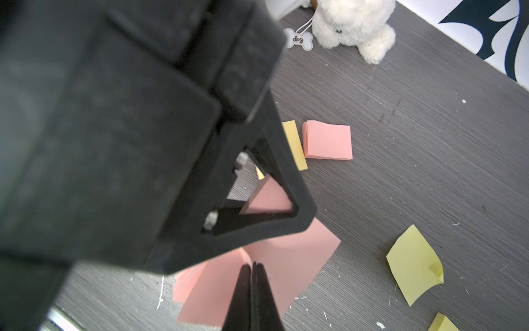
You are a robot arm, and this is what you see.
Which side of the fingers is the pink page @ <326, 138> on, and how far over?
A: right by 4 in
B: left by 4 in
-> A
fingertips to the bone-shaped tag @ <302, 39> under 6.2 in?
A: Yes
B: No
-> B
How far does the curled yellow page @ <416, 266> sit from the gripper fingertips?
A: 12 in
B: 19 in
C: 32 in
-> A
How far away along the pointing direction is the pink page @ <326, 138> from the gripper fingertips?
A: 8 in
B: 4 in
-> A
